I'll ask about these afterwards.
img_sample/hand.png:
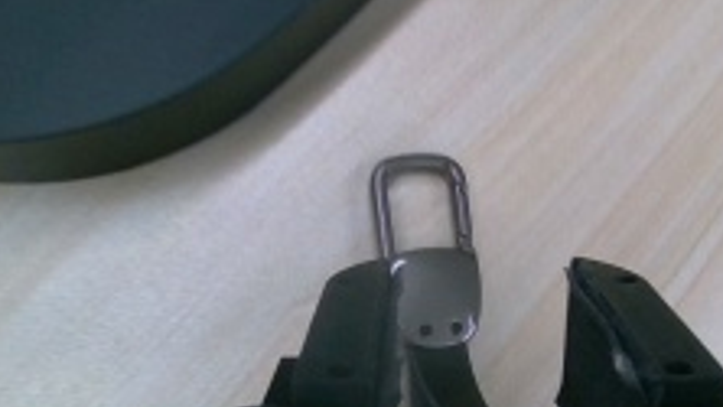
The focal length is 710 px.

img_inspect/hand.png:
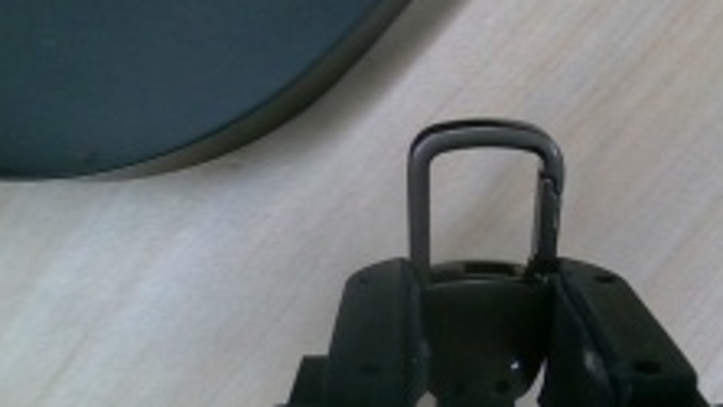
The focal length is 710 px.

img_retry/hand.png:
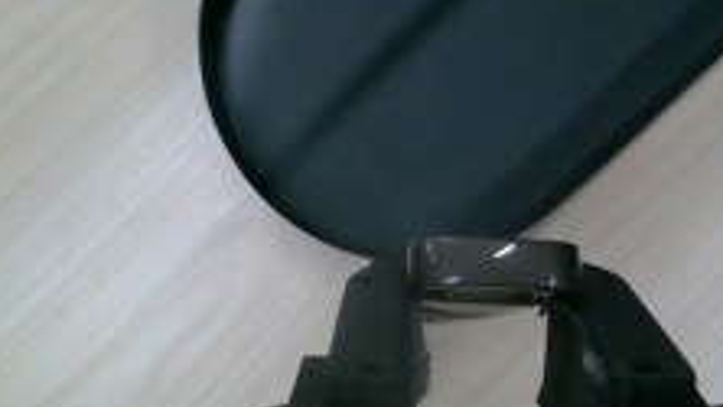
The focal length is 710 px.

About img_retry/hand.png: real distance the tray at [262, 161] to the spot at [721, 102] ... 186 millimeters.
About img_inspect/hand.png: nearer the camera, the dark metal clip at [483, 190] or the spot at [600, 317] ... The spot at [600, 317].
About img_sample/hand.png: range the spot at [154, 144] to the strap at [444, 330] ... 69 millimeters.
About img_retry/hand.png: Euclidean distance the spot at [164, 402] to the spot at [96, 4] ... 157 millimeters.
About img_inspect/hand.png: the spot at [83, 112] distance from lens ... 148 millimeters.
